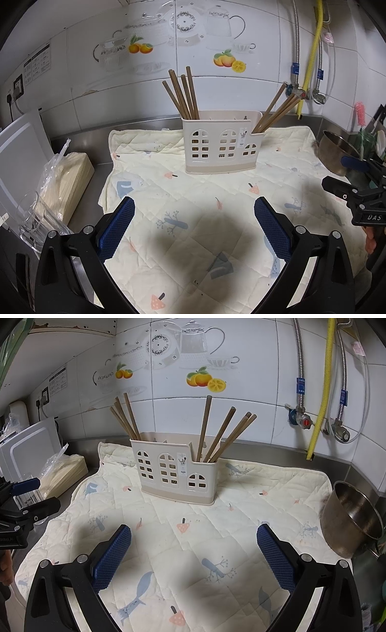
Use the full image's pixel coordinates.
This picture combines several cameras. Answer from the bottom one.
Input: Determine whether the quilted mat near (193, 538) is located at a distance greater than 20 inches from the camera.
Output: No
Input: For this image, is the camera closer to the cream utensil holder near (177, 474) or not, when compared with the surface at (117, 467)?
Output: Yes
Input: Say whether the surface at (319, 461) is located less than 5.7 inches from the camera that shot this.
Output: No
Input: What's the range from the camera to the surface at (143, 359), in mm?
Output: 334 millimetres
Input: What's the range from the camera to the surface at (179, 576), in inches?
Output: 8.1 inches
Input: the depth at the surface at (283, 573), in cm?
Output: 5.8 centimetres
